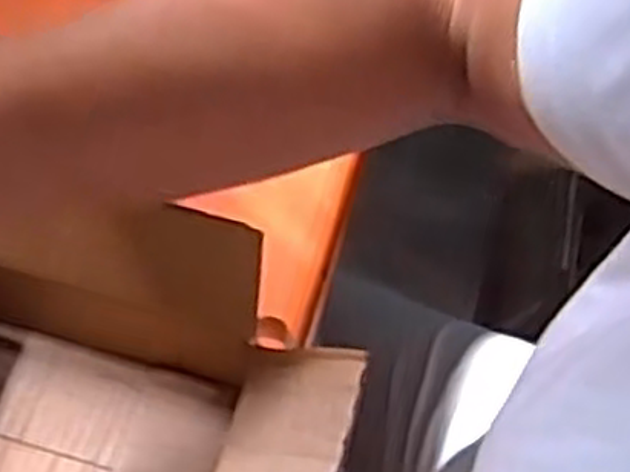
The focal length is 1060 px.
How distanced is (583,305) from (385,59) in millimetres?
108

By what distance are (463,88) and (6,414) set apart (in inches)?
10.70

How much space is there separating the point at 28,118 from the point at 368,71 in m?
0.114

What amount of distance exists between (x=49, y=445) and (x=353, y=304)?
0.986 feet

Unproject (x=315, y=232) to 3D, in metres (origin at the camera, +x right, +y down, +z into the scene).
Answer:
(0.000, -0.002, 0.540)

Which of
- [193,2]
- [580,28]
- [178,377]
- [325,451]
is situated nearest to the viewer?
[580,28]

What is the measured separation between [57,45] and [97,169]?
0.046 meters

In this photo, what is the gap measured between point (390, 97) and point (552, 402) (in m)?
0.135

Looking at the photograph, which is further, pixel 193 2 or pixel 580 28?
pixel 193 2

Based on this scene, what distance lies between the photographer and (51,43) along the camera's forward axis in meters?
0.342

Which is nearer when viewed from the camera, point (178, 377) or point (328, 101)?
point (328, 101)

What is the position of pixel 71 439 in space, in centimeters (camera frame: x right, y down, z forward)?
(-11.3, 9.5, 49.3)

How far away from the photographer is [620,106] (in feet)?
1.041

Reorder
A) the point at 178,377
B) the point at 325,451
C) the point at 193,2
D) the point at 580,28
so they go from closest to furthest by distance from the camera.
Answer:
the point at 580,28 → the point at 193,2 → the point at 325,451 → the point at 178,377

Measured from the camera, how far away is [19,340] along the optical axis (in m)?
0.519

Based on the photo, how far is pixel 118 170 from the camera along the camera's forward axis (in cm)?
37.2

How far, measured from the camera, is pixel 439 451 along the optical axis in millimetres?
650

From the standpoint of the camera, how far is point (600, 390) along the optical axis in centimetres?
29.3

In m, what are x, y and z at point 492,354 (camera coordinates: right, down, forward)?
(0.116, 0.077, 0.680)

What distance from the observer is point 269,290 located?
537mm

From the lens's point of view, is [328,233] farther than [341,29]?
Yes

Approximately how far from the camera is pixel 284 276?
53.7 cm

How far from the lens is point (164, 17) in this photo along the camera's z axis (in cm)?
35.1
